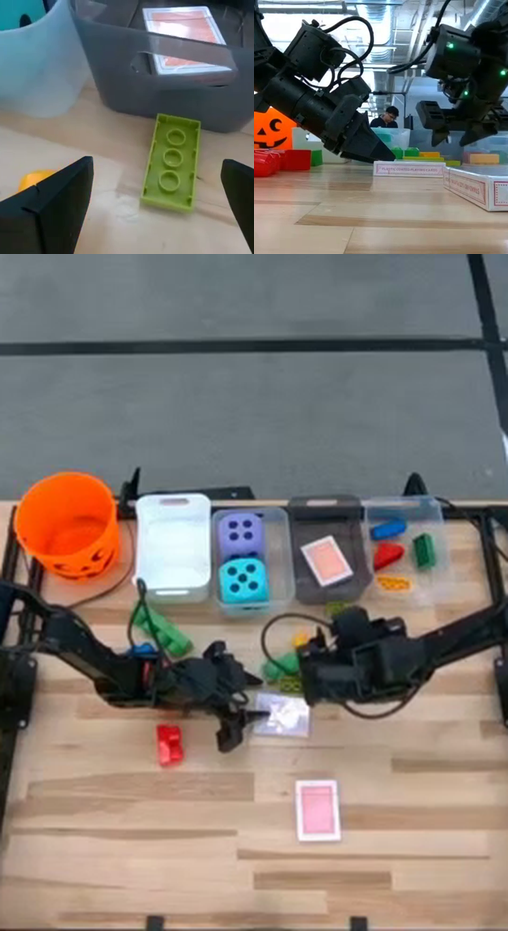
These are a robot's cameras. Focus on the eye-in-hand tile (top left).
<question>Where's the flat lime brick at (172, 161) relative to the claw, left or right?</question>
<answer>Right</answer>
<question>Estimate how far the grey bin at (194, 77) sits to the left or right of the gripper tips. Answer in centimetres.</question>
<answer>2.3 centimetres to the right</answer>
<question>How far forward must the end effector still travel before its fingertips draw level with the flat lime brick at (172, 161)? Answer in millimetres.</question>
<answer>Approximately 42 millimetres</answer>
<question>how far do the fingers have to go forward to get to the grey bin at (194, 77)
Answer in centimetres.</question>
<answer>Approximately 4.2 centimetres</answer>
